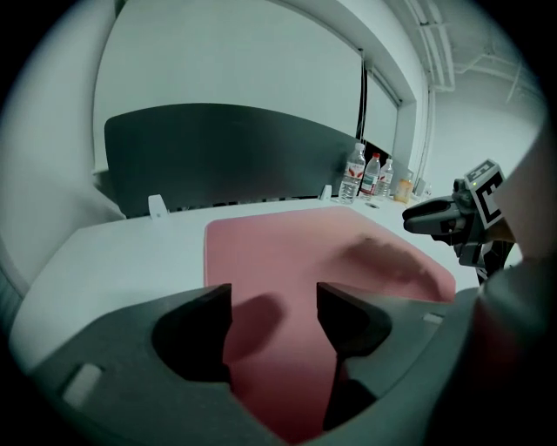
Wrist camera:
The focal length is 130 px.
In the depth comparison of the point at 175,276 and the point at 214,185, the closer one is the point at 175,276.
The distance of the point at 329,223 from the point at 175,276 is about 0.326 metres.
From the viewpoint of this photo, the point at 329,223 is 0.316 metres away.
The z-distance from the camera to the point at 292,176 is 0.389 metres.
The point at 191,165 lies at roughly 0.257 metres from the camera.
Measured from the camera, the closer of the point at 192,282 and the point at 357,273 is the point at 192,282.
